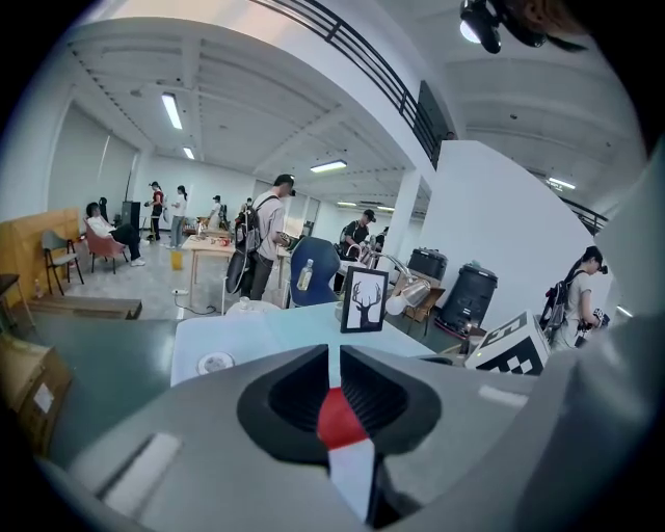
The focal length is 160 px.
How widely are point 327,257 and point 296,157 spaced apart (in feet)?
11.10

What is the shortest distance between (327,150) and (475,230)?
3.14 m

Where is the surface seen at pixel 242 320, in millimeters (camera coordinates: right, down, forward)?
(-243, 141, 372)

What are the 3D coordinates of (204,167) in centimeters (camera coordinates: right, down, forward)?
(-379.2, -292.5, 334.3)

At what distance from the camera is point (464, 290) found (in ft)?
6.02

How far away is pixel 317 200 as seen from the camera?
15.374 ft

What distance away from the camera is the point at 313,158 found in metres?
3.22

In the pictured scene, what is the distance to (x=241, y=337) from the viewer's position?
0.32m

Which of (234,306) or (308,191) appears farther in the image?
(308,191)

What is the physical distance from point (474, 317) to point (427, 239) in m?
1.62

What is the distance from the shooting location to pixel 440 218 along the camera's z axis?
2.58 m

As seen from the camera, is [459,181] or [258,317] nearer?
[258,317]

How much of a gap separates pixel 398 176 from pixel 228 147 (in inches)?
162.10

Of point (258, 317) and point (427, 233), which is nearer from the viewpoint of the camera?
point (258, 317)

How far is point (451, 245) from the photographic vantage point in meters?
2.44

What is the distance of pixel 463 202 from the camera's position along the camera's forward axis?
225.2 cm

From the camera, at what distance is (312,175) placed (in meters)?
4.03
